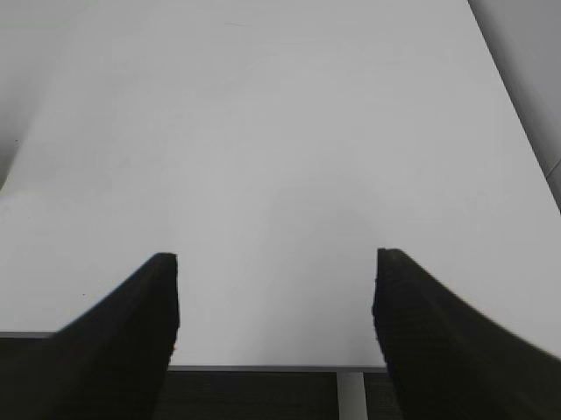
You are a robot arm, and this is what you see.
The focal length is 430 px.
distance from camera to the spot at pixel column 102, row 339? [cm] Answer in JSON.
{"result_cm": 7.7}

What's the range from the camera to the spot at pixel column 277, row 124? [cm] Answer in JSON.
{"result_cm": 47.9}

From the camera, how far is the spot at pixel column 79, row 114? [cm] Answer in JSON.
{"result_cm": 48.3}

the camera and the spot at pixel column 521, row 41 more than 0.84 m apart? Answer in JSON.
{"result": false}

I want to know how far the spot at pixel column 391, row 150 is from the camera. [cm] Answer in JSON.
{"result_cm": 46.0}

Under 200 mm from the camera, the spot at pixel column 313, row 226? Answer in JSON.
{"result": false}

